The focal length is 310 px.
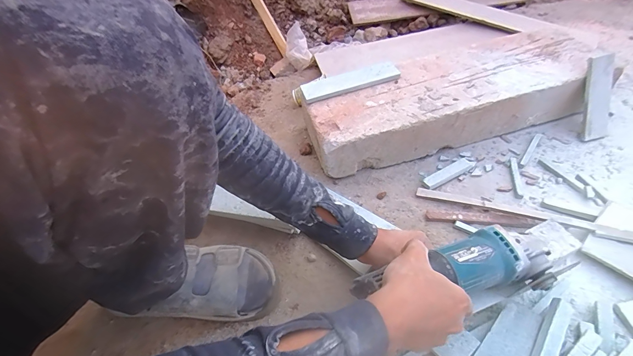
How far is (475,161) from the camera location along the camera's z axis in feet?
1.972

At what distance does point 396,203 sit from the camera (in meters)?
0.560

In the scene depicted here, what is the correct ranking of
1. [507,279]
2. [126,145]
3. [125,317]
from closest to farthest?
[126,145] → [507,279] → [125,317]

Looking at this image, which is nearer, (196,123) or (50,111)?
(50,111)

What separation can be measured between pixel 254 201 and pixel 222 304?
0.516 feet

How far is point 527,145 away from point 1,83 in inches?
28.99

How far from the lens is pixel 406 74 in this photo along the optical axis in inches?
25.40

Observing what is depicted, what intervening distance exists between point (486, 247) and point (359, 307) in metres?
0.194

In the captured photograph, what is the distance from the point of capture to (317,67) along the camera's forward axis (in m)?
0.883

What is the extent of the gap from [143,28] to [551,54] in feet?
2.545

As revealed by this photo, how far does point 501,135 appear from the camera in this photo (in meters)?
0.636

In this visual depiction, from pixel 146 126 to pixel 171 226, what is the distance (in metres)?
0.098

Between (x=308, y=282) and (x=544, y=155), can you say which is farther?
(x=544, y=155)

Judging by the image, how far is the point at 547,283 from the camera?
0.366 meters

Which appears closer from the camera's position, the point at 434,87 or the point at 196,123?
the point at 196,123

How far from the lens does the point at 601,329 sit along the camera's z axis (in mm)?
389

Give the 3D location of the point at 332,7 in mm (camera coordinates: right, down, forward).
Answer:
(51, -558, 1017)

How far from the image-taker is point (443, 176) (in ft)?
1.898

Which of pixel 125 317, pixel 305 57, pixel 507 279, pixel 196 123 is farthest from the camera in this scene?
pixel 305 57

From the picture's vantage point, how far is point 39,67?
117 millimetres

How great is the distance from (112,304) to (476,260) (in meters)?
0.406

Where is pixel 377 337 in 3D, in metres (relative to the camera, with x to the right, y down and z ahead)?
(0.047, 0.122, 0.239)

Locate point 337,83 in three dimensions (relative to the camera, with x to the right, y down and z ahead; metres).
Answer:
(0.042, -0.192, 0.629)
